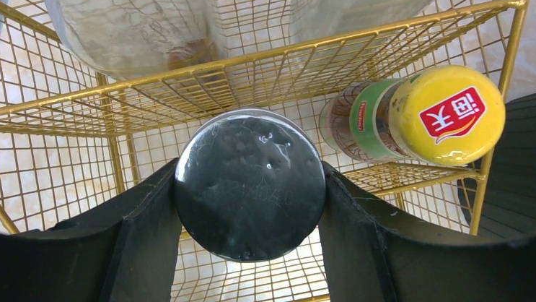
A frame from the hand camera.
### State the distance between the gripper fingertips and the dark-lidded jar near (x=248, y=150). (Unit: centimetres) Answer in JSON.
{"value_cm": 4.0}

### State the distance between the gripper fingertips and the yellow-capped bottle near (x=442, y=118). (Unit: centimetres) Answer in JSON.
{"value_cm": 8.3}

